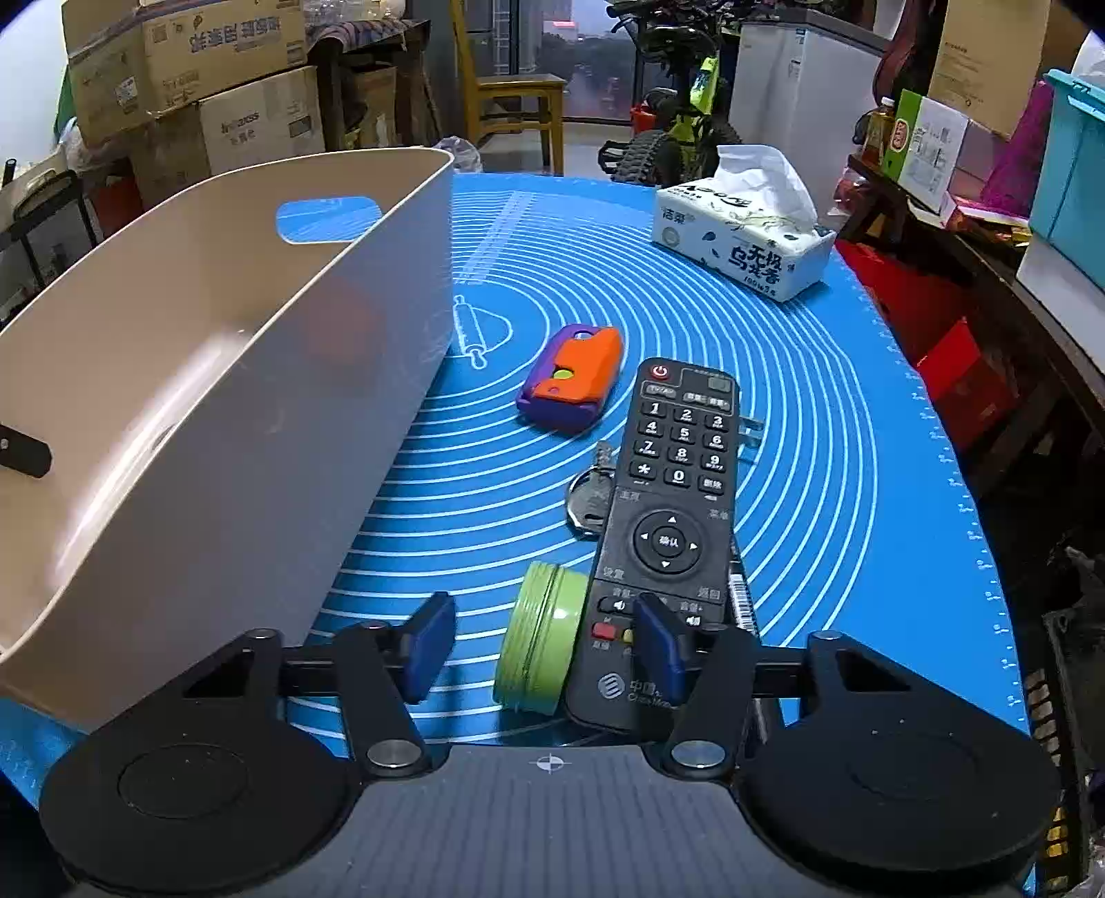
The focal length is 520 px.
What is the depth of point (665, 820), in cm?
4.6
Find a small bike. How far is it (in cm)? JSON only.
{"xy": [684, 125], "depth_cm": 79.6}
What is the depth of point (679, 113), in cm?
77.7
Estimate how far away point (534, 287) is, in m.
0.351
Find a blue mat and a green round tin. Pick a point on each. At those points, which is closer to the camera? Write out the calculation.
Blue mat: at (829, 429), depth: about 26.7 cm
Green round tin: at (539, 643), depth: about 13.3 cm
Compare the depths: 13.3 < 26.7
Closer: green round tin
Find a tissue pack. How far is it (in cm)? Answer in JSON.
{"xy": [746, 235], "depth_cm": 33.9}
